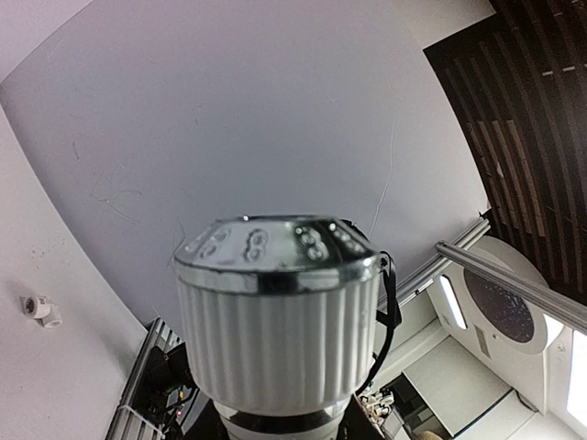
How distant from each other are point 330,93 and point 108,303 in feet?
2.225

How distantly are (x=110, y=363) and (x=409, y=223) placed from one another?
2.455ft

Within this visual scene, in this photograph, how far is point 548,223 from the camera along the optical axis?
5.816ft

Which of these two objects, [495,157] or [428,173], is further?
[495,157]

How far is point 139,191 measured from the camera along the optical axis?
64.1cm

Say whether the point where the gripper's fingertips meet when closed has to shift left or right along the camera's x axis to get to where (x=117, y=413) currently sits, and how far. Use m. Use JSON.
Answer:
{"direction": "left", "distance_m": 0.286}

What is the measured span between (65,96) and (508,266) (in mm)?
3061

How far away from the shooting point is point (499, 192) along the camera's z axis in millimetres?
2209

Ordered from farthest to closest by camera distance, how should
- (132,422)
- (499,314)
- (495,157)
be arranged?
(499,314)
(495,157)
(132,422)

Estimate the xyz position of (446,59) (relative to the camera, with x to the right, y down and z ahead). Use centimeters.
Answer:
(115.2, -111.3, 184.9)

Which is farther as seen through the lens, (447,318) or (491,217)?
(447,318)

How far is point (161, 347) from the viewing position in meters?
0.644

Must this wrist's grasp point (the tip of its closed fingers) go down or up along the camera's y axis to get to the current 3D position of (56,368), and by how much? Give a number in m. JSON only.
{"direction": "down", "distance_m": 0.183}

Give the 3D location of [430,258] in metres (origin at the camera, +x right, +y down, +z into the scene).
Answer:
(0.397, 0.122, 0.787)

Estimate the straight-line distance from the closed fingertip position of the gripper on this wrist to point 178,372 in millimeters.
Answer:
527

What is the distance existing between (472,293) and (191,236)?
11.330ft

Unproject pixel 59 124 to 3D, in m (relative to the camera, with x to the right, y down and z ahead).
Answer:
(-0.524, -0.209, 0.572)

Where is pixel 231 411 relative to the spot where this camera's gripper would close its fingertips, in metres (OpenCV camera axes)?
(-0.012, -0.009, -0.036)

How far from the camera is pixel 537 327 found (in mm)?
2124

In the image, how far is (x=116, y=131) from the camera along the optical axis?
607mm

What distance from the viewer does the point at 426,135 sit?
71.7cm

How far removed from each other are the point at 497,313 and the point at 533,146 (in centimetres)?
199.3

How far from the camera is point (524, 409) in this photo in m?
2.966

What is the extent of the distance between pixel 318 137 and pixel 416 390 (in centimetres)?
532.4

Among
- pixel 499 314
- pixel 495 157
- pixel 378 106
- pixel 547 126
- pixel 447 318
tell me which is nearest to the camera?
pixel 378 106

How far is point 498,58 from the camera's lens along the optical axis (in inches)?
55.76

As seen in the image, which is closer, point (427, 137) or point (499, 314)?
point (427, 137)
